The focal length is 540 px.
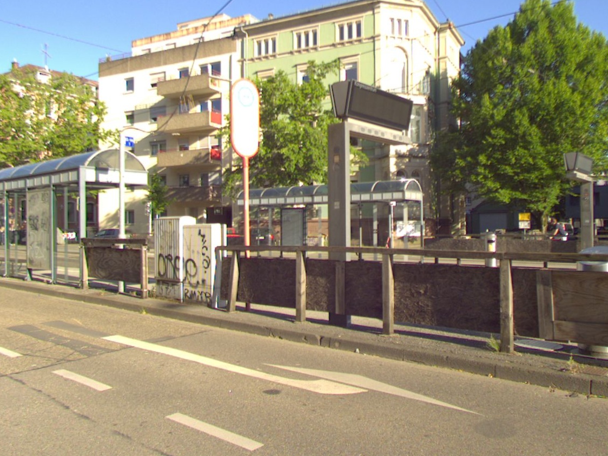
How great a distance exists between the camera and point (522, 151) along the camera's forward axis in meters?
28.4

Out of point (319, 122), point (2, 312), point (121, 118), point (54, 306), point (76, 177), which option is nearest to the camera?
point (2, 312)

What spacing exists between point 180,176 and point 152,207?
567 centimetres

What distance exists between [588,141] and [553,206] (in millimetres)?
5645

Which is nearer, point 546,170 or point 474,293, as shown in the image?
point 474,293

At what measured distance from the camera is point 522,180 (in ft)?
96.2

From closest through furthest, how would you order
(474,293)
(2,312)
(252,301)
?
(474,293) < (252,301) < (2,312)

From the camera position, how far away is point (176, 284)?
926cm

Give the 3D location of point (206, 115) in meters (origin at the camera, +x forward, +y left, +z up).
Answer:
(40.11, 7.24, 8.16)

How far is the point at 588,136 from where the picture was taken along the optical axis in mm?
29193

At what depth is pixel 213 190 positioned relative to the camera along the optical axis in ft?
133

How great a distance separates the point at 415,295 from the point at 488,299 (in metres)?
0.86

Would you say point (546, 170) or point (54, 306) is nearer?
point (54, 306)

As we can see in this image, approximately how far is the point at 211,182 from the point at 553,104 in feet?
81.1

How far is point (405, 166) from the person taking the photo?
34483 millimetres

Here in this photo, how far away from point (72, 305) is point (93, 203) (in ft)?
179

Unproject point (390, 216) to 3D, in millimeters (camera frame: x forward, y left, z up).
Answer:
(20194, -3246, 419)

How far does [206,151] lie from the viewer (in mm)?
40182

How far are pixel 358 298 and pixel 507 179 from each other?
26705 mm

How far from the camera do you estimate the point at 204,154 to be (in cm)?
4028

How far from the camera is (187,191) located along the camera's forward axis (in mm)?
40993

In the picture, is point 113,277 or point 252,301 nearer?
point 252,301

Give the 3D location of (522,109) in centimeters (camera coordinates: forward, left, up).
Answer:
(2821, -1144, 605)
